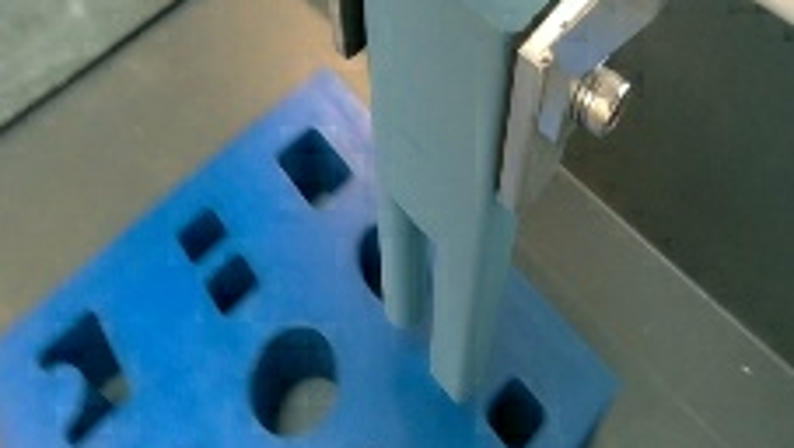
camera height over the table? The camera is at 0.296 m.
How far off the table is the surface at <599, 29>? Its height is 0.226 m.
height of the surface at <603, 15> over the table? Its height is 0.228 m.
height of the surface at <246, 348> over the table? Its height is 0.048 m.
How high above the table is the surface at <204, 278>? Its height is 0.048 m.
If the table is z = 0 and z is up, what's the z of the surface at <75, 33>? Its height is 0.017 m.
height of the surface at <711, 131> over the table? Its height is 0.071 m.
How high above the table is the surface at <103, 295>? It's 0.047 m up.
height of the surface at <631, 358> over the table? It's 0.000 m up.
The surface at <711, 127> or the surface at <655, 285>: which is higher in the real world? The surface at <711, 127> is higher.
